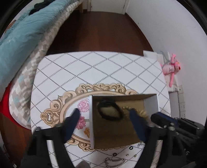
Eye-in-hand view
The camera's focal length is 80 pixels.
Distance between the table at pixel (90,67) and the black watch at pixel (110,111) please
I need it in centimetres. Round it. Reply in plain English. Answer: Taking depth into account, the table at pixel (90,67) and the black watch at pixel (110,111) are 16 centimetres apart.
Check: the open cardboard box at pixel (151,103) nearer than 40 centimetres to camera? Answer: Yes
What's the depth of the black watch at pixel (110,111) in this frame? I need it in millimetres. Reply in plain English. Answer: The distance between the lens and the black watch at pixel (110,111) is 224 millimetres.
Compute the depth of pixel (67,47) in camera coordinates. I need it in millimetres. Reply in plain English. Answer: Pixel (67,47) has a depth from the camera of 815 millimetres.
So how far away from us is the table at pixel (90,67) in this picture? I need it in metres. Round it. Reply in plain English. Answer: The table at pixel (90,67) lies at roughly 0.26 metres from the camera.
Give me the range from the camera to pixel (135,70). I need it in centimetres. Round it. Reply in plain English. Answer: The estimated depth of pixel (135,70) from the camera is 28 centimetres.
